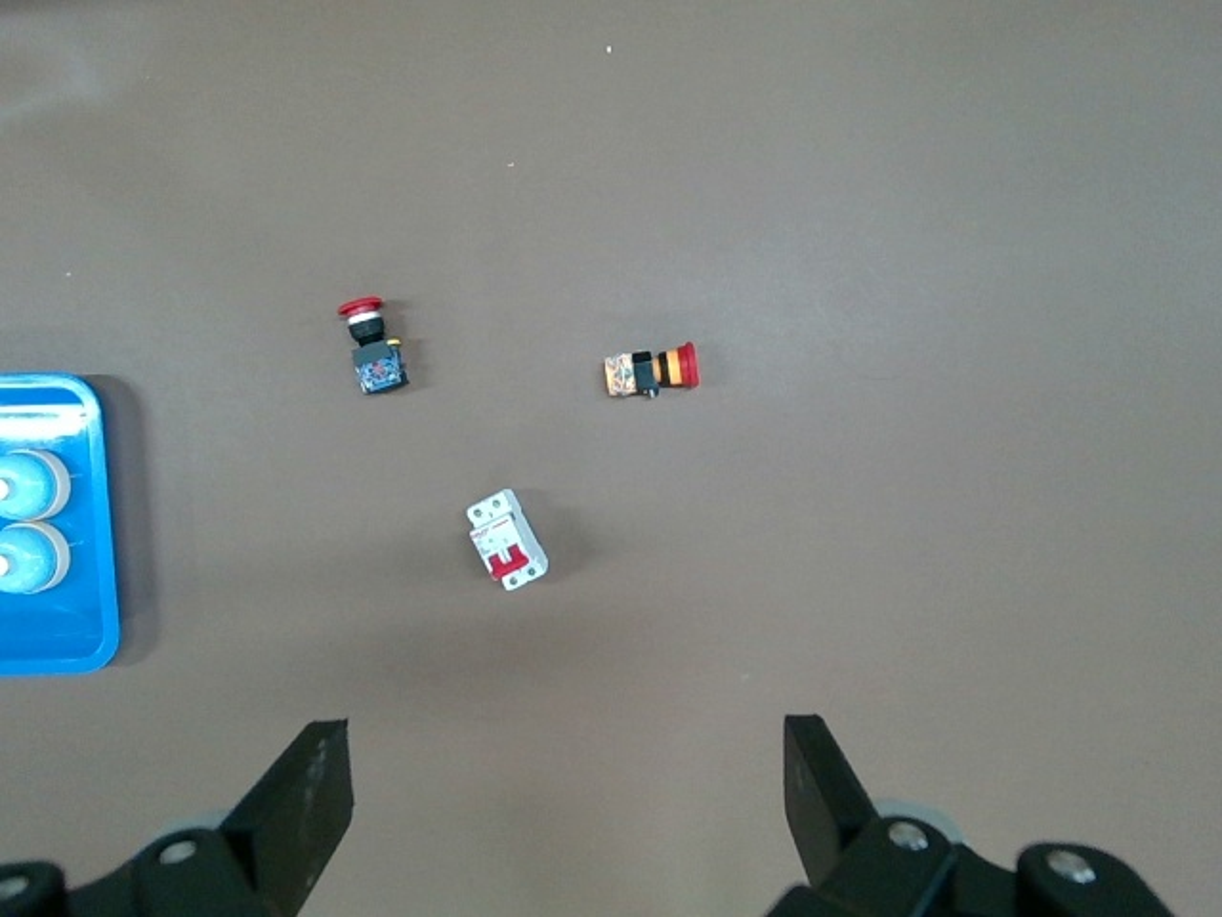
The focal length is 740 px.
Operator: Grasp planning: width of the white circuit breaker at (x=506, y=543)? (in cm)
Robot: Around 4.5 centimeters across.
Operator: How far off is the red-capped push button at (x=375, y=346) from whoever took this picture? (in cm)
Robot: Roughly 61.9 centimeters.
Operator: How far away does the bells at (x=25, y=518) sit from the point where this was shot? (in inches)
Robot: Estimated at 25.3 inches.
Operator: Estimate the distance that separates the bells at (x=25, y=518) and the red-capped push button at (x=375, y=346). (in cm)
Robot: The distance is about 35.0 centimeters.
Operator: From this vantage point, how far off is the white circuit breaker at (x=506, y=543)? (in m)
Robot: 0.592 meters, roughly.
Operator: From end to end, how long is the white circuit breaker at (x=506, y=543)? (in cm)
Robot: around 7.4 centimeters
